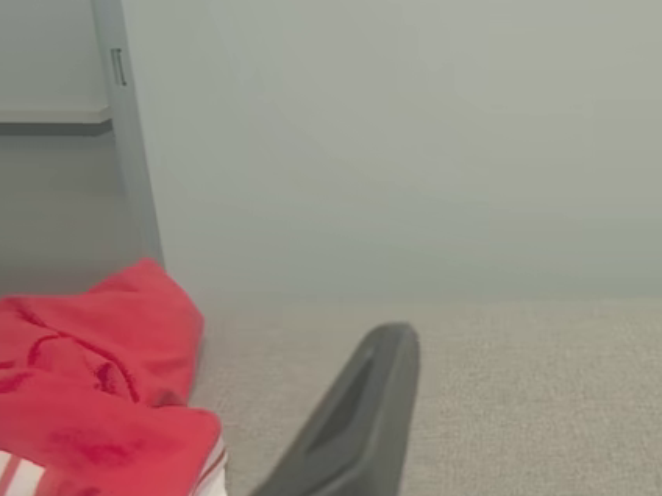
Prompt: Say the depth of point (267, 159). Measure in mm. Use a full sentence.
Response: Along the camera's viewing axis, point (267, 159) is 858 millimeters out.

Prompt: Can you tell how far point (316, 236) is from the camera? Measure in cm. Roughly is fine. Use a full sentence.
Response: The depth of point (316, 236) is 88 centimeters.

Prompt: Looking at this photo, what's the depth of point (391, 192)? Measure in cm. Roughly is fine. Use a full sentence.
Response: The camera sees point (391, 192) at a depth of 84 centimeters.

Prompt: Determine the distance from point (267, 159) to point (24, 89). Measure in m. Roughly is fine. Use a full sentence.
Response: In the real scene, point (267, 159) and point (24, 89) are separated by 2.52 meters, point to point.

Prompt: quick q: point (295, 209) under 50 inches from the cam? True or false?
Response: True

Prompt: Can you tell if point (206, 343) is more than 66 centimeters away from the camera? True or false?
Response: False

